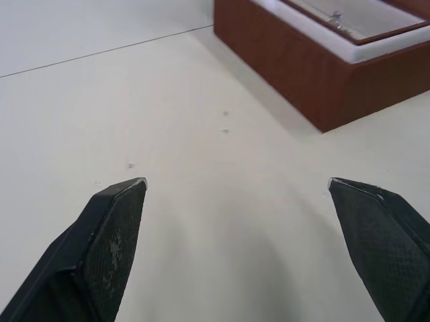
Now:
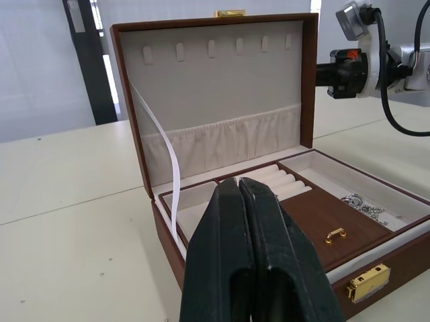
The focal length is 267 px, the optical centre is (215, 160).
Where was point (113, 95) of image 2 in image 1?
out of view
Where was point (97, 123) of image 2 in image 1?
out of view
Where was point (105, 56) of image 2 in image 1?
out of view
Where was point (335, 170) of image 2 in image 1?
out of view
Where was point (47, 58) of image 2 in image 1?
out of view
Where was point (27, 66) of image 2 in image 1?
out of view
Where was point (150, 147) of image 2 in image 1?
out of view
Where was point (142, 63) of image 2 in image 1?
out of view
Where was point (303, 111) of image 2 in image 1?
out of view
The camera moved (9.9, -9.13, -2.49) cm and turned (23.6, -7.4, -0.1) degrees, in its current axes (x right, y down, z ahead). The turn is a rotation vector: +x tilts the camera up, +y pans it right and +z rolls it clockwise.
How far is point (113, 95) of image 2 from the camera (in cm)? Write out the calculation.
Same point in image 1: out of view, so can't triangulate
Estimated depth ~ 80.9 cm
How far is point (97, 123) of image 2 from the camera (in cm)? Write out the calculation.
Same point in image 1: out of view, so can't triangulate
Estimated depth ~ 81.9 cm
